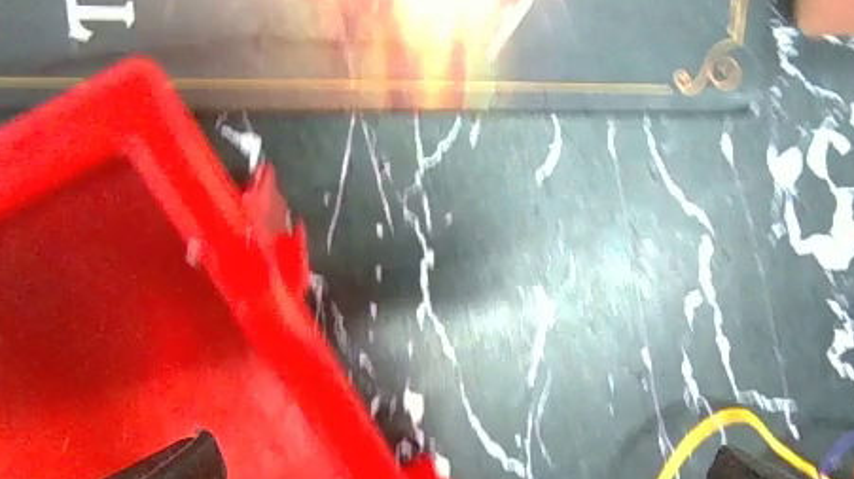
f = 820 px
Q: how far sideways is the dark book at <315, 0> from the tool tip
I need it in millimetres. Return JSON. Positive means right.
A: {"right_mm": -33}
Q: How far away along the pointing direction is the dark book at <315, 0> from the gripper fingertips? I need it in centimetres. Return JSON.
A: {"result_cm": 9.7}
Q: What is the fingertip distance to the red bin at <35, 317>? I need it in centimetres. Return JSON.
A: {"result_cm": 12.0}
